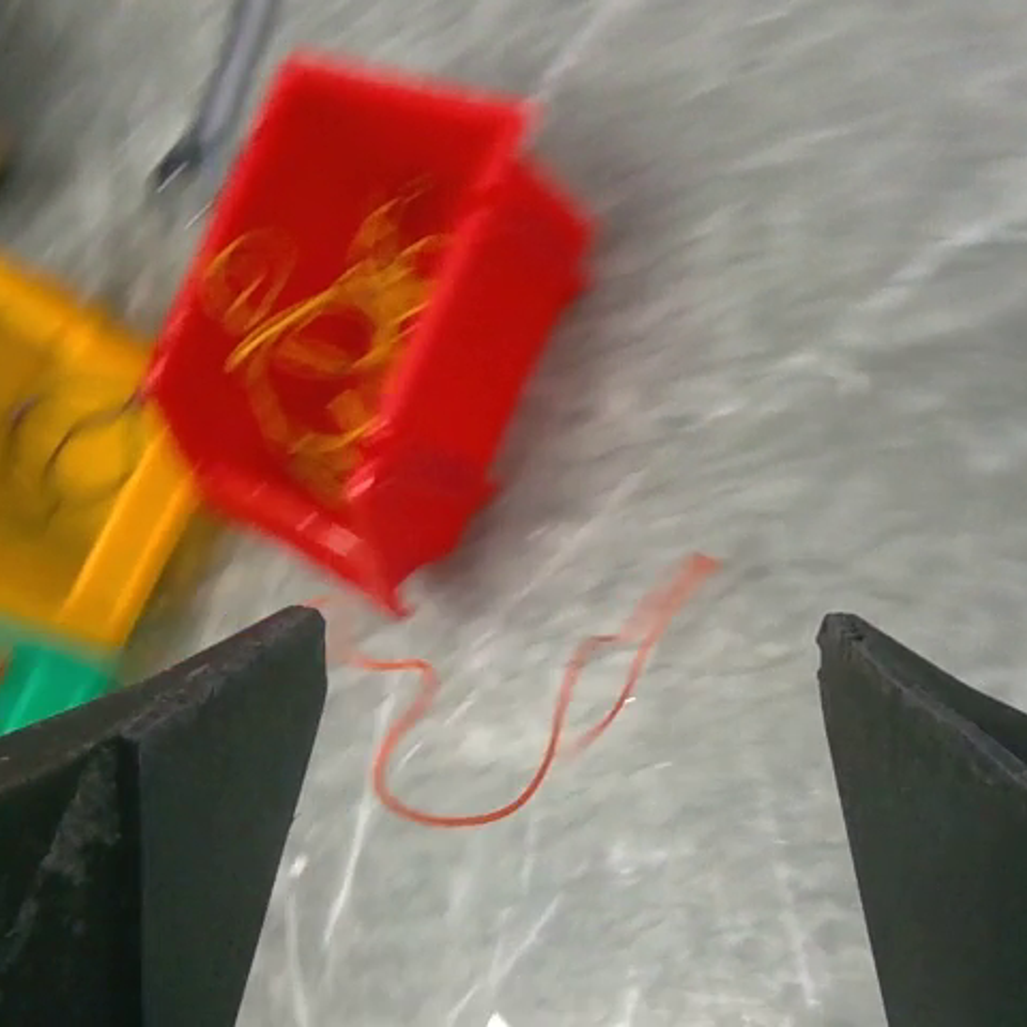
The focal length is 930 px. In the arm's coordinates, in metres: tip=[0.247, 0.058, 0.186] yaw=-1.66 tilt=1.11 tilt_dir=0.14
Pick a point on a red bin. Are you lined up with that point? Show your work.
Red bin: at (388, 277)
Where the gripper would land if lowered straight down: (813, 656)
Gap right in the image ≈ -0.164 m
Gap up in the image ≈ 0.157 m
Image right, in the arm's axes = (cos(yaw), sin(yaw)) = (cos(-1.66), sin(-1.66)) = (-0.089, -0.996)
Image up, in the arm's axes = (-sin(yaw), cos(yaw)) = (0.996, -0.089)
Move = gap right * image right + gap up * image up = -0.164 * (-0.089, -0.996) + 0.157 * (0.996, -0.089) = (0.171, 0.149) m
Target = tip + move = (0.247, 0.058) + (0.171, 0.149) = (0.418, 0.207) m
Length of the move = sqrt(0.171^2 + 0.149^2) = 0.227 m
Lined up (within 0.02 m)? 0.227 >= 0.02, so no
